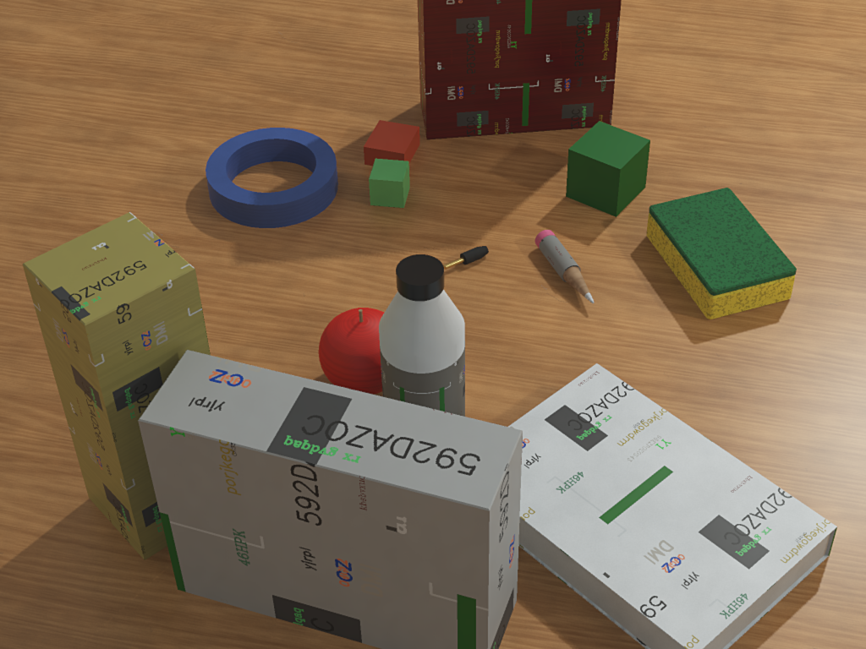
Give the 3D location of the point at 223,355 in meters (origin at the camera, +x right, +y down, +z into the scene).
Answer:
(-0.156, 0.023, 1.044)

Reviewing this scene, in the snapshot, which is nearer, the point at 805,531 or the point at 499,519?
the point at 499,519

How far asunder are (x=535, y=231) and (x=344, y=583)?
1.374ft

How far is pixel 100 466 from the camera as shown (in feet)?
2.888

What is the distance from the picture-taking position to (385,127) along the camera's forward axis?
122.4 centimetres

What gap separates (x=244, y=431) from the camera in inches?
30.42

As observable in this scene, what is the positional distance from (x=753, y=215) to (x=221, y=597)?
0.549 metres

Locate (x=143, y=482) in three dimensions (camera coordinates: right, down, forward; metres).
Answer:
(-0.178, 0.097, 0.864)

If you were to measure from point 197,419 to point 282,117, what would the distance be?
546 millimetres

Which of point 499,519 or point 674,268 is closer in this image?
point 499,519

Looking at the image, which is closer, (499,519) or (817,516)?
(499,519)

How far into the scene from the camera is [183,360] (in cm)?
81.5

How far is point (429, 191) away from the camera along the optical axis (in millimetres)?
1187

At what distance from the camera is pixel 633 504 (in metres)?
0.893

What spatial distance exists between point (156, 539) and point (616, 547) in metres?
0.293

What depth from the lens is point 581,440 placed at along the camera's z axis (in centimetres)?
93.5

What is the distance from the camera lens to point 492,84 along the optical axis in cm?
120.9
